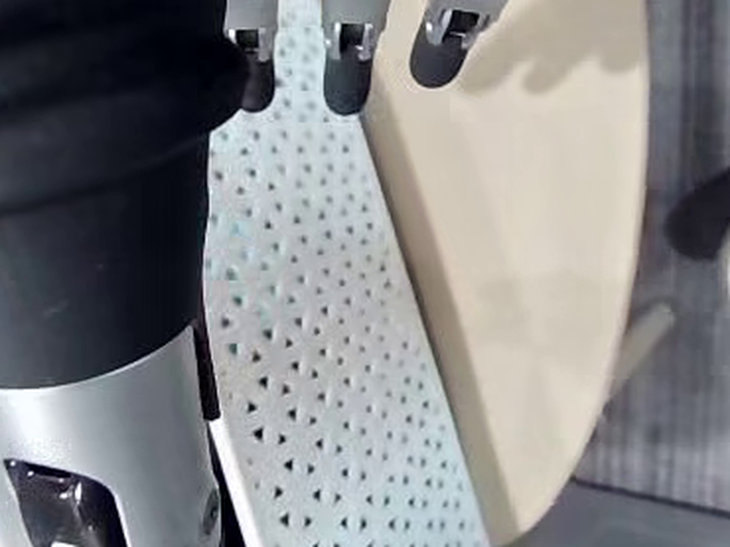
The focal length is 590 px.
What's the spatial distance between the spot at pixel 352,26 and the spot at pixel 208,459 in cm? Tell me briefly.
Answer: Around 11.7 cm, point to point.
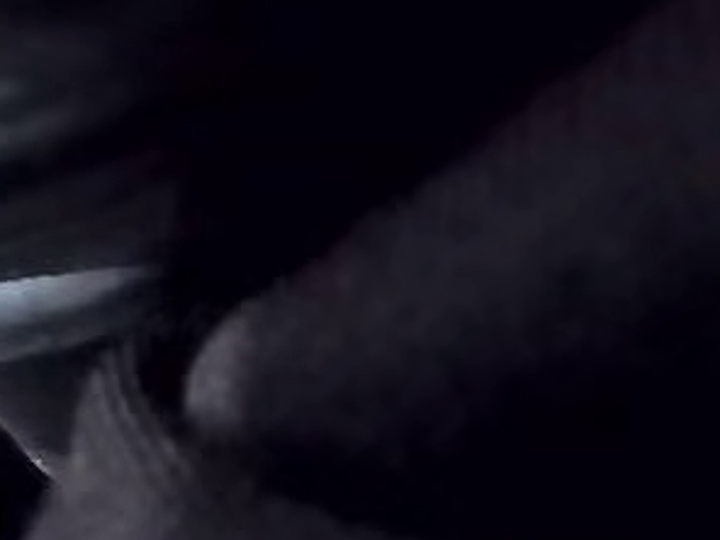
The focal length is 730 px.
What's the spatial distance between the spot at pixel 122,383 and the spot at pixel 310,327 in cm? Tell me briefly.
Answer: Around 1.4 cm, point to point.
